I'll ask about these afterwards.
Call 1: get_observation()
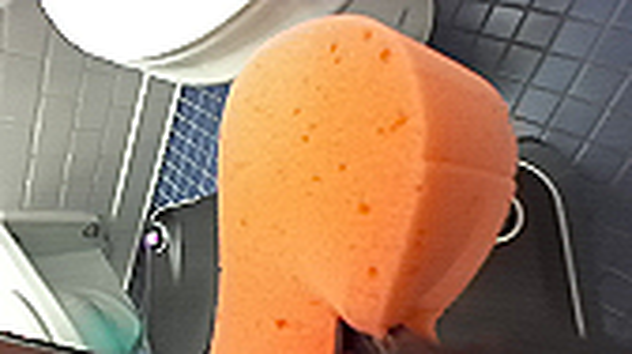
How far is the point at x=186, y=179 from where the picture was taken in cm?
101.4

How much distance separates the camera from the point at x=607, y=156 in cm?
46.9

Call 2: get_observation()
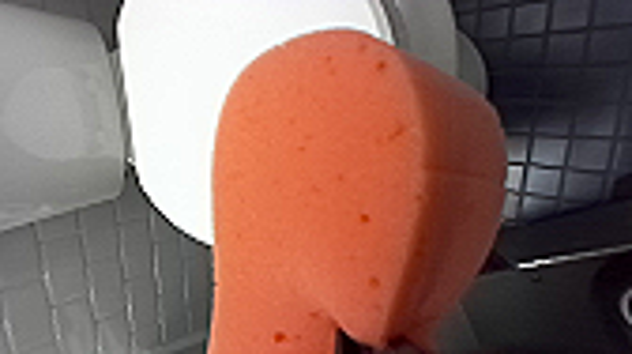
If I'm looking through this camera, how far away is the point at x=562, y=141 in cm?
52.2

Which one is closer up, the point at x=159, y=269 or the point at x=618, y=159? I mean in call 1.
point at x=618, y=159

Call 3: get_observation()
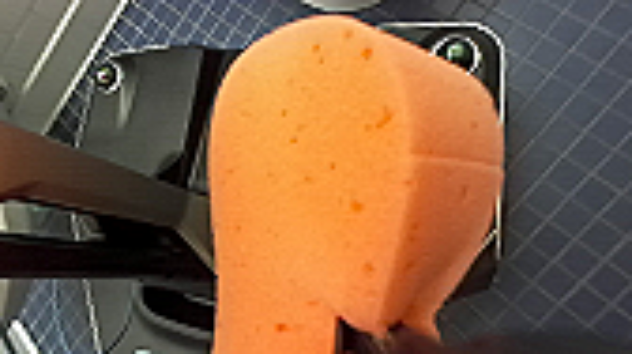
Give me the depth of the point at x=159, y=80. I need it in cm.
54.0

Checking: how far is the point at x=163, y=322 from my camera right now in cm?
41.6

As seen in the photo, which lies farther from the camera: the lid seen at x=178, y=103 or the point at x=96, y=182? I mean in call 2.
point at x=96, y=182

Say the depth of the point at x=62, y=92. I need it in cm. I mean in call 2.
53.8

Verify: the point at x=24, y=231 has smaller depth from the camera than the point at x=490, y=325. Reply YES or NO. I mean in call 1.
NO

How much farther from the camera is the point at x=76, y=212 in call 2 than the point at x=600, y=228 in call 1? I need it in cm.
28.2

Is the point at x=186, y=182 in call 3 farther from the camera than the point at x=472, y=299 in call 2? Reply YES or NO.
YES

